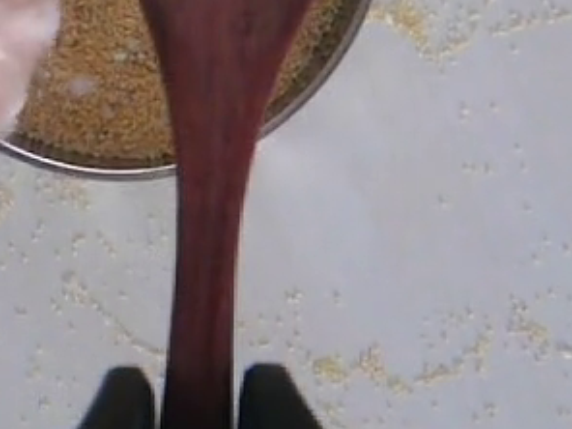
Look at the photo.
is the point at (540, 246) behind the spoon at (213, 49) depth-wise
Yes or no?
Yes.
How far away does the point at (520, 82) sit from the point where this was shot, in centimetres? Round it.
About 31 centimetres from the camera.
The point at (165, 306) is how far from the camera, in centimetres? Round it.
I'd estimate 31 centimetres.
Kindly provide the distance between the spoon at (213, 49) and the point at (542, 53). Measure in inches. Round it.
9 inches
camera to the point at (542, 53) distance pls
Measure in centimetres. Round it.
The depth is 31 centimetres.
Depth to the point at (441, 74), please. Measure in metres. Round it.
I'd say 0.31 metres.
